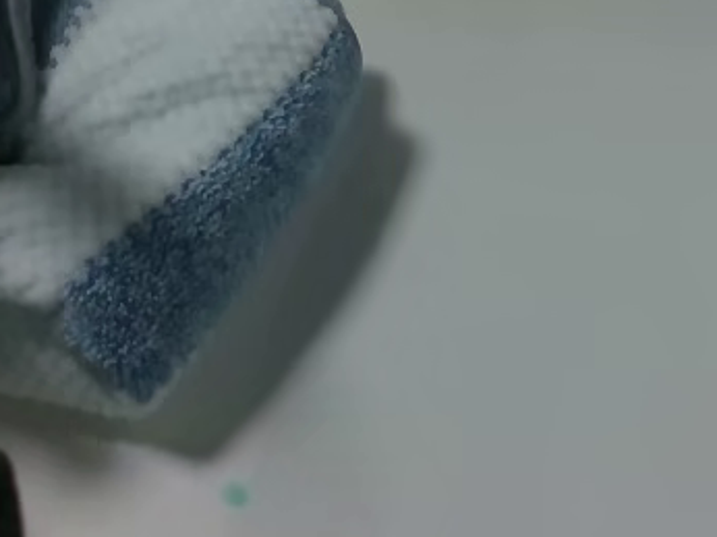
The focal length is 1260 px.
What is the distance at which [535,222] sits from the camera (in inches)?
18.82

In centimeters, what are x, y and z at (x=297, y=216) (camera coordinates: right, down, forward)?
(-2.3, -2.0, 48.1)

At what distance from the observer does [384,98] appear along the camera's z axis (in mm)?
521

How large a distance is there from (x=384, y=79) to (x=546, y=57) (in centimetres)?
7.1

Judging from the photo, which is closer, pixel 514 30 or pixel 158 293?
pixel 158 293

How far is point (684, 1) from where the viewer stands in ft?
1.83

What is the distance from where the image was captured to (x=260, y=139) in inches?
16.77

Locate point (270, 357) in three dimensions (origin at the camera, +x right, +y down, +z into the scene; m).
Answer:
(-0.030, 0.031, 0.443)

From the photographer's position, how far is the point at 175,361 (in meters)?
0.40

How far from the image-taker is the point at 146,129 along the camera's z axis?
42.1 centimetres

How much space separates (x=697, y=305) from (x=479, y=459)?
10.3cm

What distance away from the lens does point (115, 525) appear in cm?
40.7

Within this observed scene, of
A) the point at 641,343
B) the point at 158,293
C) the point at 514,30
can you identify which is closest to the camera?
the point at 158,293

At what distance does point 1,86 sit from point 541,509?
0.749 ft

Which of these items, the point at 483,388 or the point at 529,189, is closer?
the point at 483,388

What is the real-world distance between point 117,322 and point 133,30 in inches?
4.62

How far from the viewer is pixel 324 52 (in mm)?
452

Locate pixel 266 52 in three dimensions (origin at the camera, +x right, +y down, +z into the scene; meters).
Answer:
(-0.032, -0.076, 0.445)

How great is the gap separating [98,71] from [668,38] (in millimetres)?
250

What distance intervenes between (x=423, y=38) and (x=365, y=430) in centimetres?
19.7

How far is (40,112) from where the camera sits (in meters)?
0.43

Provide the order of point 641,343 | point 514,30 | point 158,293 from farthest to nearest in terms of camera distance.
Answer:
point 514,30
point 641,343
point 158,293

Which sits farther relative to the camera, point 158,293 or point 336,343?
point 336,343
